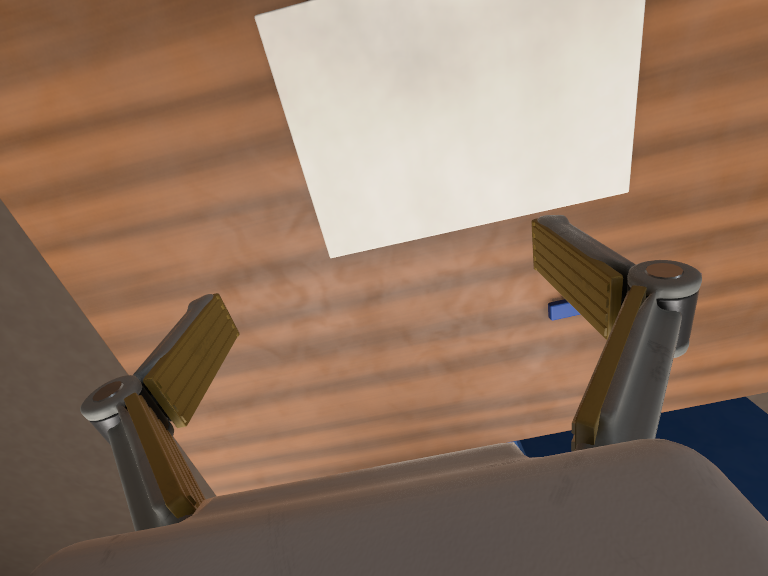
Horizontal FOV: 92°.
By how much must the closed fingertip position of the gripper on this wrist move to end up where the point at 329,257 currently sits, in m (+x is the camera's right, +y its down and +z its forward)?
(-0.045, -0.023, 0.157)

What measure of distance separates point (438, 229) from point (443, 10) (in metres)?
0.153

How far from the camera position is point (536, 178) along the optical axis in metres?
0.301

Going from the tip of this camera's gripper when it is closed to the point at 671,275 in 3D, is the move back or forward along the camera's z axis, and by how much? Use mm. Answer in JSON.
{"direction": "back", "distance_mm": 71}

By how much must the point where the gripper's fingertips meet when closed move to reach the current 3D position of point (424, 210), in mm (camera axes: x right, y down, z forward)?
(38, -61, 137)

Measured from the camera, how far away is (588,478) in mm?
45

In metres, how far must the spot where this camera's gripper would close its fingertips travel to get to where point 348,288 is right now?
0.174

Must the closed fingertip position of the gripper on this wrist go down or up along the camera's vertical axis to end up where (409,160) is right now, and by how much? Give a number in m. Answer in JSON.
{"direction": "up", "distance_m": 0.097}

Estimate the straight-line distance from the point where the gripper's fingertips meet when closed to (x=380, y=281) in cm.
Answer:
17.0

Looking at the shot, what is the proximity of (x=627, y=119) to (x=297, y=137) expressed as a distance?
253 millimetres

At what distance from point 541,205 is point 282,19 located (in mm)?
238

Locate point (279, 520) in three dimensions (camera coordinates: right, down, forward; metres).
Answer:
(-0.014, 0.031, 0.050)

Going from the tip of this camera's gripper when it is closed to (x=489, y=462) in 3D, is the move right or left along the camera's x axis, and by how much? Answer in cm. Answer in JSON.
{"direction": "right", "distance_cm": 1.9}

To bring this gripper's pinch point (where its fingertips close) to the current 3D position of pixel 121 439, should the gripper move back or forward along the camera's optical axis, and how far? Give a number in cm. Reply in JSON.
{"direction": "back", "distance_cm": 6.5}

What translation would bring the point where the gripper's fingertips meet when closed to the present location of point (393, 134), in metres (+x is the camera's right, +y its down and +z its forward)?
(0.011, -0.113, 0.109)

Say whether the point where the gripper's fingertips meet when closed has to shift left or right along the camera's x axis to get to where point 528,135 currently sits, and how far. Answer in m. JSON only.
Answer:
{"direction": "right", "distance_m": 0.116}

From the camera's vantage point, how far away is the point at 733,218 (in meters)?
0.326

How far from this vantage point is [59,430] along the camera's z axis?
4.619 ft

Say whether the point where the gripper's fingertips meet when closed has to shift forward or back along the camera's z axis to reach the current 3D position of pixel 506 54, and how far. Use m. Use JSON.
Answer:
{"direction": "forward", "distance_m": 0.088}

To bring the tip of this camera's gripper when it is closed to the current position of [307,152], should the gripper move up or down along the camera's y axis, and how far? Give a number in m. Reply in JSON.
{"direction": "up", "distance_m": 0.101}
